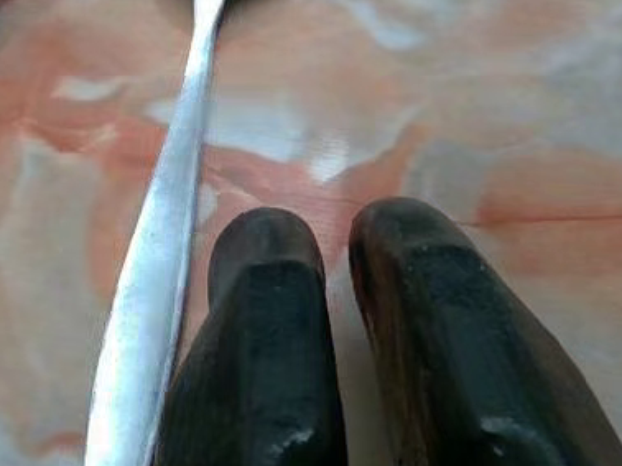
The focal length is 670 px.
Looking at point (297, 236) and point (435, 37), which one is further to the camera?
point (435, 37)

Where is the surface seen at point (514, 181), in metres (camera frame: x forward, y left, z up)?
(0.141, -0.042, 0.010)

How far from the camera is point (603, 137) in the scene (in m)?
0.151

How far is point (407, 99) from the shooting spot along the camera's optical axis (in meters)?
0.155

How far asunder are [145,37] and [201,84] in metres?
0.022

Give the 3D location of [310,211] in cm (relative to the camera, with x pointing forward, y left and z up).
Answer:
(13.4, 0.0, 0.4)

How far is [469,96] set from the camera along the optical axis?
0.157 metres

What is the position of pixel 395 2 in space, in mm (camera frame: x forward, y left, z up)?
(177, -22, 60)

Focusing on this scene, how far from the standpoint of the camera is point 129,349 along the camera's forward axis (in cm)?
11.1

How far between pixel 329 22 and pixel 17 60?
0.076 m

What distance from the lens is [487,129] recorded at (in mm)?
151

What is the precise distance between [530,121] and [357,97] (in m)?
0.039

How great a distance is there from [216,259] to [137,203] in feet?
0.099

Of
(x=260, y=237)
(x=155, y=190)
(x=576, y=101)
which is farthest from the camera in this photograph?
(x=576, y=101)

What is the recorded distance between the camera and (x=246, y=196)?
13.4cm

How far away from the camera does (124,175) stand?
0.134 meters

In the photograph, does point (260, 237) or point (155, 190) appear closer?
point (260, 237)

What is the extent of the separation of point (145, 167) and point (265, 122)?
0.028 meters

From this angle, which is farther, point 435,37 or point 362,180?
point 435,37

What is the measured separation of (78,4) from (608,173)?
0.427 feet

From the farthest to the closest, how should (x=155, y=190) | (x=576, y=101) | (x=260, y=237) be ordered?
(x=576, y=101)
(x=155, y=190)
(x=260, y=237)

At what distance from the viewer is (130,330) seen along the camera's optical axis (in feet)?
0.372

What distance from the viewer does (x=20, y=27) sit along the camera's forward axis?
15.8cm
